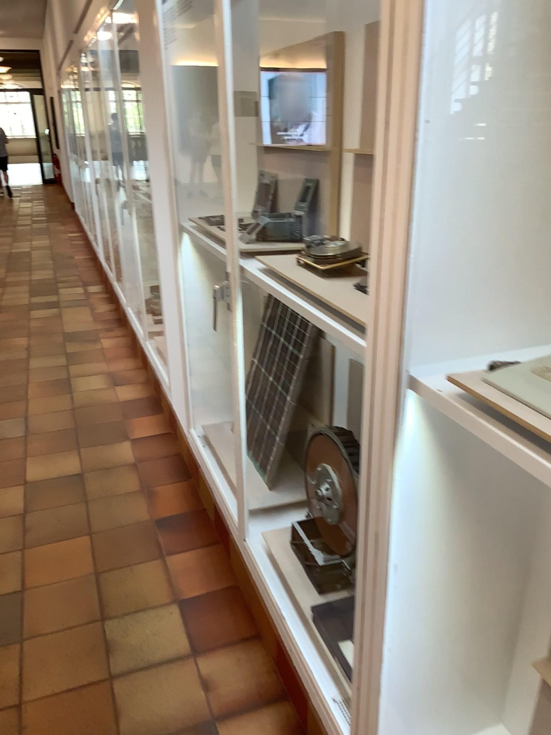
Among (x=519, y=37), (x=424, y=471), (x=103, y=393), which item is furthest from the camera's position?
(x=103, y=393)

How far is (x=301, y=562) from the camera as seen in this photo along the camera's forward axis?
1.98 m

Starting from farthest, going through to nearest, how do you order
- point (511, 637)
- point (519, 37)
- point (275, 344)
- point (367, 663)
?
point (275, 344)
point (511, 637)
point (367, 663)
point (519, 37)

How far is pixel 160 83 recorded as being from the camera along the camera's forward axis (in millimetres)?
2559

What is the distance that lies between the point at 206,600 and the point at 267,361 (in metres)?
0.93

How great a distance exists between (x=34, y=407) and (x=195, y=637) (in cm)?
205

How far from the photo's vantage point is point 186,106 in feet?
8.38

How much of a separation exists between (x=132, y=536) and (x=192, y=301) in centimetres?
102

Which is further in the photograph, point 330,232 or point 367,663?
point 330,232

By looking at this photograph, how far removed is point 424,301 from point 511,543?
60cm

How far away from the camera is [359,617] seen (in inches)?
48.0

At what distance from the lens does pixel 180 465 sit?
2957 mm

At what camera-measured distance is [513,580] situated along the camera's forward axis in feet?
4.31

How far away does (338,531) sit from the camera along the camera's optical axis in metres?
1.85

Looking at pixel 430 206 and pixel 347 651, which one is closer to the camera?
pixel 430 206

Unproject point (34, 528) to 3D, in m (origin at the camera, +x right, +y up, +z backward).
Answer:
(-0.98, -0.69, -2.50)

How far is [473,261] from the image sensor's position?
1.00 meters

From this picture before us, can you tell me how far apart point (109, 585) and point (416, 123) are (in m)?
1.92

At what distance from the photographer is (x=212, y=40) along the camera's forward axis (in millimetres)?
2359

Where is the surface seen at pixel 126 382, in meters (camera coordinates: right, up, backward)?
(-0.94, -0.14, -3.89)

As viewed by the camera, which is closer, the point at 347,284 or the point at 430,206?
the point at 430,206

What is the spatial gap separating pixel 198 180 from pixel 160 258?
0.46 meters

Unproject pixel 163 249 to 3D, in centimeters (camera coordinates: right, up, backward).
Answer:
(-52, 52, -288)
